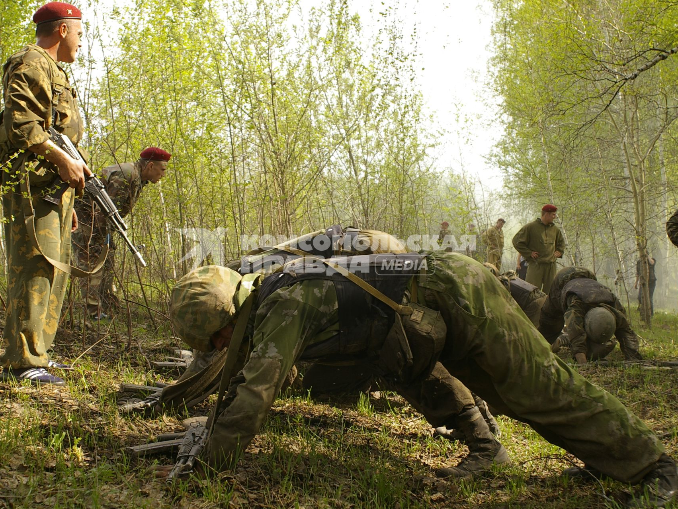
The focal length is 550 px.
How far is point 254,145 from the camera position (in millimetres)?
6622

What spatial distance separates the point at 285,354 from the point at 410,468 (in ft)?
3.26

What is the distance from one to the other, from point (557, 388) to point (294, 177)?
4637mm

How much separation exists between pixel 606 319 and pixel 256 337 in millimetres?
4116

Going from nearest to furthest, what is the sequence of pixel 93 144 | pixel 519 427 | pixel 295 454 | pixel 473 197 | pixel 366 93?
1. pixel 295 454
2. pixel 519 427
3. pixel 93 144
4. pixel 366 93
5. pixel 473 197

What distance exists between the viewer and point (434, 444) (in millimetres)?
3069

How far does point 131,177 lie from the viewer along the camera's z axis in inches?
200

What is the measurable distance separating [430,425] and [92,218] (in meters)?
2.73

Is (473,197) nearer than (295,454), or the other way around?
(295,454)

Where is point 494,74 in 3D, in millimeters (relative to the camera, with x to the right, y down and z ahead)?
(5050, -5833, 18137)

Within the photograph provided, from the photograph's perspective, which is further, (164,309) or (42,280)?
(164,309)

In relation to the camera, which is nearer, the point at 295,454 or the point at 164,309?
the point at 295,454

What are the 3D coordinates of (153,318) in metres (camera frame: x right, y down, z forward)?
(-1.89, 0.65, 5.59)

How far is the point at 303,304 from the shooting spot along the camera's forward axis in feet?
7.56

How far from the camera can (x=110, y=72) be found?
5630 millimetres

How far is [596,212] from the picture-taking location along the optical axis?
1384 cm

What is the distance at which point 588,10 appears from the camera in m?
9.40

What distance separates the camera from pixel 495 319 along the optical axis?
2322 millimetres

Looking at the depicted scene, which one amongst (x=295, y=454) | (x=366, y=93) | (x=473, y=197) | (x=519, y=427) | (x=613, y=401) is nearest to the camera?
(x=613, y=401)

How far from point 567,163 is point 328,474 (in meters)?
11.3

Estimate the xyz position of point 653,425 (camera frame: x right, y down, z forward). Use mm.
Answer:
(1932, 1046, 3455)

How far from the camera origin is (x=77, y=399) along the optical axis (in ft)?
10.1

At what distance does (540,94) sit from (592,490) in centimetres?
1095
